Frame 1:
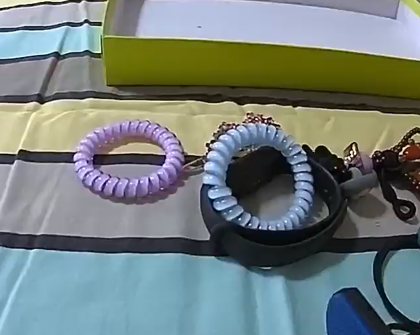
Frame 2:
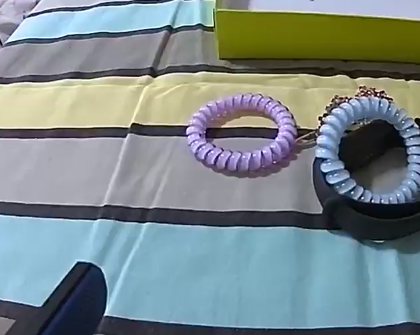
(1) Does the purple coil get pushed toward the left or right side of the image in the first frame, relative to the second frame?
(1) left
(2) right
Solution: 1
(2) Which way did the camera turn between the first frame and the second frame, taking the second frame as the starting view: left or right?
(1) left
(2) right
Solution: 2
